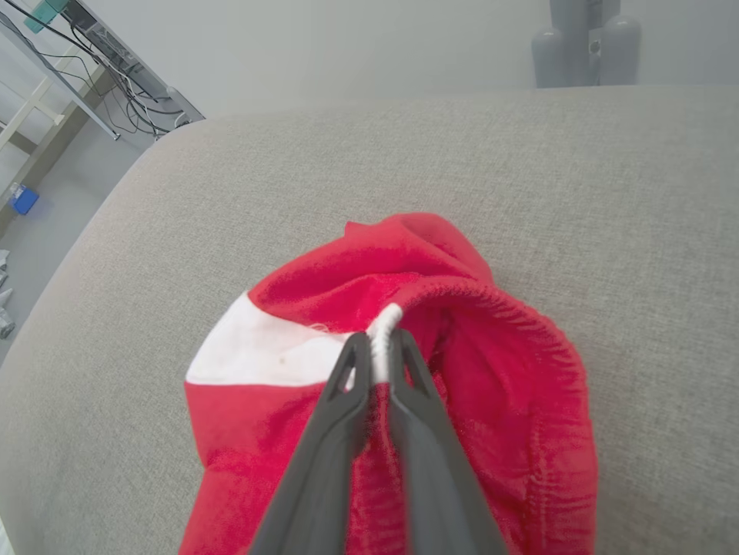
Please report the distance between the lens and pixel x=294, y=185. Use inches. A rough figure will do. Maybe 13 inches.
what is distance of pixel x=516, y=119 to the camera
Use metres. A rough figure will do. The depth is 0.27 metres.
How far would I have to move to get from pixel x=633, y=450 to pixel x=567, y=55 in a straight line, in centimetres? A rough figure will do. roughly 47 centimetres
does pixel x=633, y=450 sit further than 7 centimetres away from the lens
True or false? true
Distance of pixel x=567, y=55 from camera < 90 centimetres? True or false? true
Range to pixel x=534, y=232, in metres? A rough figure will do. Pixel x=534, y=232 sits about 0.21 metres away.
